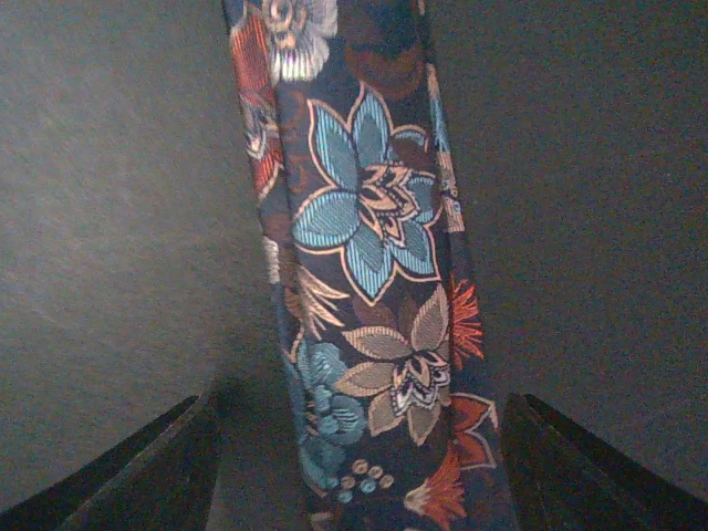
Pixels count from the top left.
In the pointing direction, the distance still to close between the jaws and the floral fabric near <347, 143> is 2.2 cm.
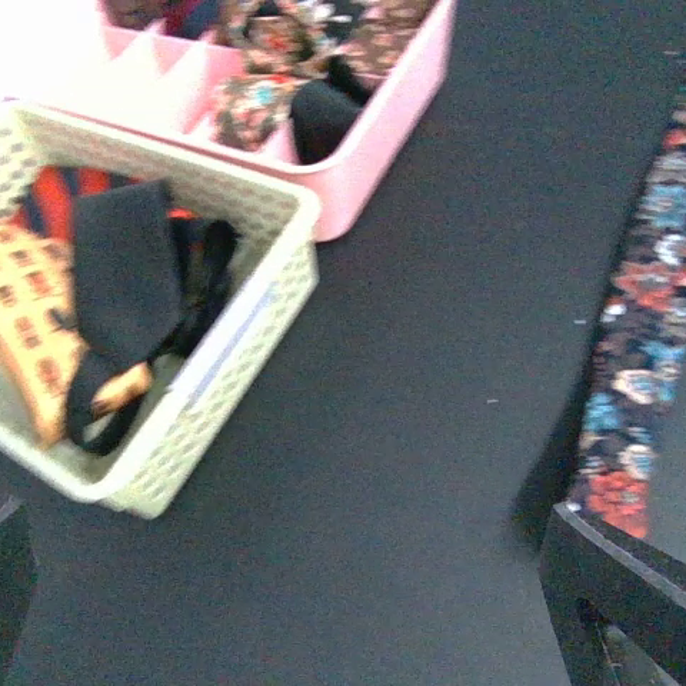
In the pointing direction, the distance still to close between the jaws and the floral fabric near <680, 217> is 30.5 cm.
